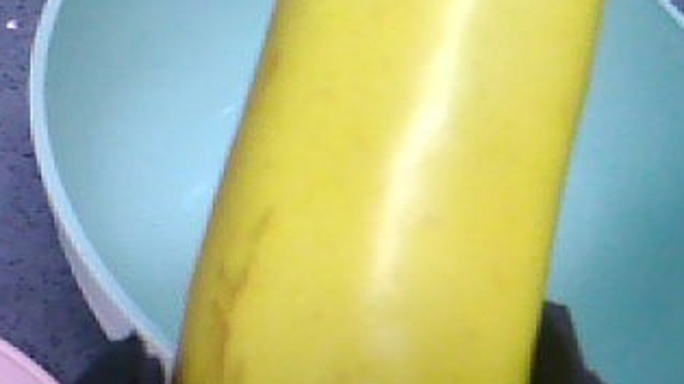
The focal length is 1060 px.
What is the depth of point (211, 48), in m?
0.335
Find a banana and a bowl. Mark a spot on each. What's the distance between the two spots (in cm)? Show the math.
Banana: pixel (368, 293), depth ≈ 9.9 cm
Bowl: pixel (667, 276), depth ≈ 30.4 cm
Difference in the image plane ≈ 8.8 cm
Depth difference = 30.4 - 9.9 = 20.5 cm
Straight-line distance = √(difference in the image plane² + depth difference²) = √(8.8² + 20.5²) = 22.3 cm
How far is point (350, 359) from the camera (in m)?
0.098
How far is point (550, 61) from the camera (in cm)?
11.0
